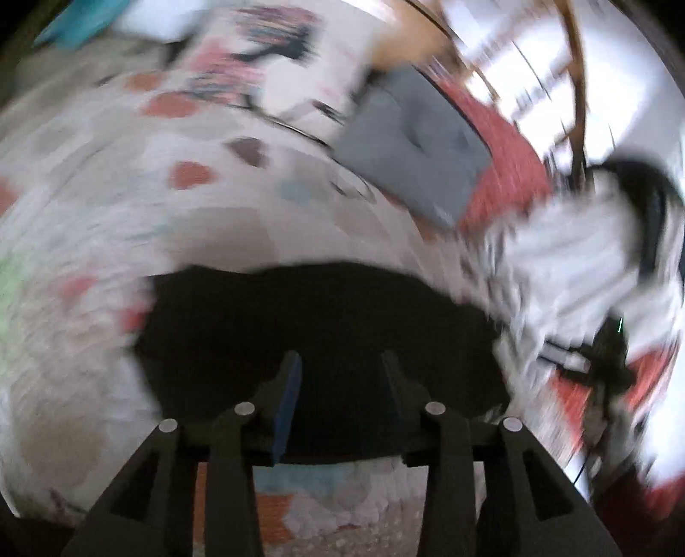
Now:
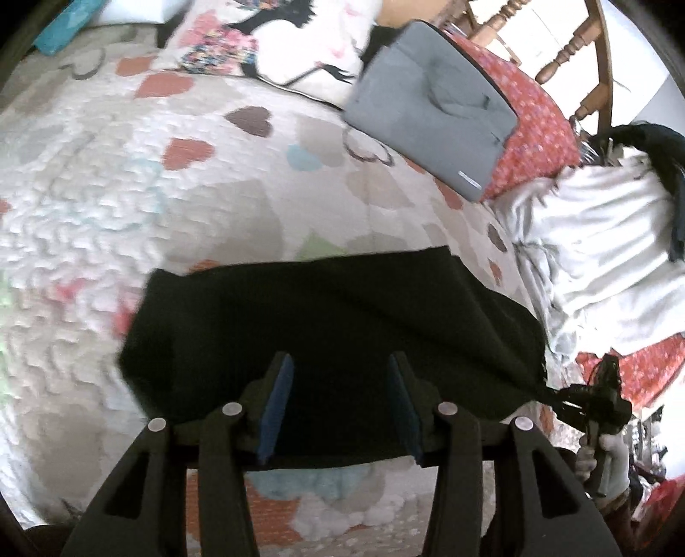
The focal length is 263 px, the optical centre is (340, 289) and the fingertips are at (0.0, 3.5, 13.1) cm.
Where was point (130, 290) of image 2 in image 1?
[139, 292]
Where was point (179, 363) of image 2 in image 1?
[185, 360]
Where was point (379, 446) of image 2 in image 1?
[370, 444]
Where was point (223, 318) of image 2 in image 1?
[226, 320]
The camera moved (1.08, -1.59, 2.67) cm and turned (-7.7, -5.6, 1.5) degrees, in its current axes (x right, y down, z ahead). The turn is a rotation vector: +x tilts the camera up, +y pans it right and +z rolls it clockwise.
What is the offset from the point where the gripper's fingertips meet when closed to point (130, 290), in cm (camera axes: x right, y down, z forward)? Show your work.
Same point in image 1: (139, 292)
Lens distortion: too large to triangulate
Depth ≈ 13.4 cm
Right of the camera ≈ -14.0 cm
Down from the camera ≈ 0.1 cm
Offset = (right, down, depth) - fingertips = (-14.0, 0.1, 13.4) - (0.0, 3.5, 13.1) = (-14.0, -3.4, 0.3) cm
Between the fingers? no
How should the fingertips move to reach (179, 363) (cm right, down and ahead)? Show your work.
Same point in image 1: (185, 360)
Lens distortion: significant, but it mostly cancels in the depth
Corrected for the turn = (185, 360) rotated by (7.7, 5.6, -1.5) degrees = (223, 324)
Parallax in x = 223 - 179 = 44 px
Pixels from centre = 223 - 340 = -117 px
Depth = (focal length × move right - pixels from centre × move ahead) / parallax = (263 × 1.08 - (-117) × 2.67) / 44 = (284.04 - (-312.39)) / 44 = 596.43 / 44 = 13.6 cm
Right of the camera ≈ -10.0 cm
Down from the camera ≈ 4.6 cm
Offset = (right, down, depth) - fingertips = (-10.0, 4.6, 13.6) - (0.0, 3.5, 13.1) = (-10.0, 1.1, 0.5) cm
Between the fingers? no
